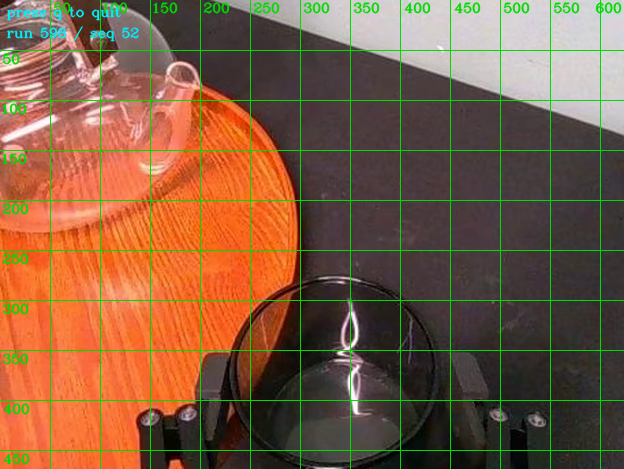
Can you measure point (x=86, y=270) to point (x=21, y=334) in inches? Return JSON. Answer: {"value_in": 1.7}
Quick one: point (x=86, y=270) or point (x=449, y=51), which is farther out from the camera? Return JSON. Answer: {"value": "point (x=449, y=51)"}
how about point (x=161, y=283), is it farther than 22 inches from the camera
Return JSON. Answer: {"value": false}
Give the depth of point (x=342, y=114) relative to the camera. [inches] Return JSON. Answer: {"value_in": 13.8}
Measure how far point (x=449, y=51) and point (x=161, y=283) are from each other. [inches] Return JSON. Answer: {"value_in": 9.6}
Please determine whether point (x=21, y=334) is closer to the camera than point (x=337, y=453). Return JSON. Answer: {"value": false}
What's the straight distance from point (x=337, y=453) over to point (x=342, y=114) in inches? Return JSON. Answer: {"value_in": 8.8}
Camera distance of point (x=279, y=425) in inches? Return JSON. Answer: {"value_in": 7.9}
